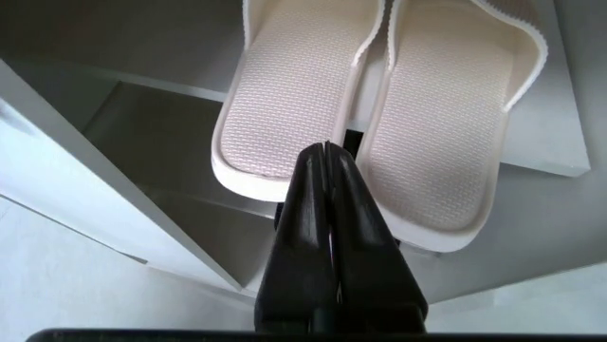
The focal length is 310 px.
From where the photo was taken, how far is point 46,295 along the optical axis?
720 mm

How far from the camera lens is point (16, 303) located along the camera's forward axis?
0.712m

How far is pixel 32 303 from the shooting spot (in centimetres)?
71.1

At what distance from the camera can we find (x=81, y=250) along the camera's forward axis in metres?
0.780

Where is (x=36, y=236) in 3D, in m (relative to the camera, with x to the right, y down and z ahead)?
(-0.687, 0.172, 0.802)

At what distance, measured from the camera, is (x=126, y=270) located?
2.489 feet

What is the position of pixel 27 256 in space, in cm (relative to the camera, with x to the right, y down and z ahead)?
(-68.4, 21.6, 77.4)

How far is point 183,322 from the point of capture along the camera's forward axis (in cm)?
69.1

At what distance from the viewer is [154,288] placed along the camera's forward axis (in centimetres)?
73.7

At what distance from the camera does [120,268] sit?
759 mm

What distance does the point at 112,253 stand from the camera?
2.551 feet
